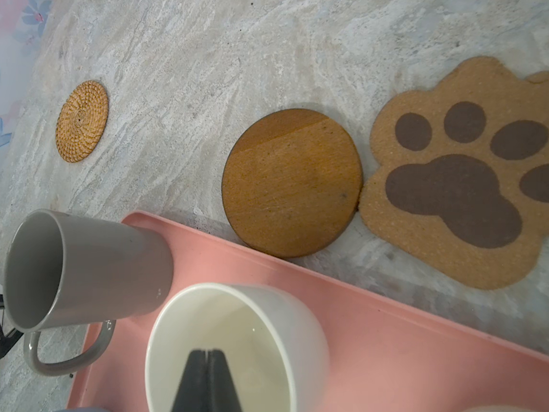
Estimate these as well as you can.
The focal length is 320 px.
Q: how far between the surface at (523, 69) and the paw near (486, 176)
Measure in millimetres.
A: roughly 65 mm
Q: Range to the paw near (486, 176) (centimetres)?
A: Close to 21.3 cm.
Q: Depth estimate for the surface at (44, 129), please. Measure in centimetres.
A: The depth is 42.6 cm.
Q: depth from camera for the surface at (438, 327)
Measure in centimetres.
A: The depth is 21.0 cm.
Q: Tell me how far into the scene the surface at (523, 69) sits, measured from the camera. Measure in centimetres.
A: 22.1 cm from the camera.
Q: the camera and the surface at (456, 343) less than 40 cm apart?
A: yes
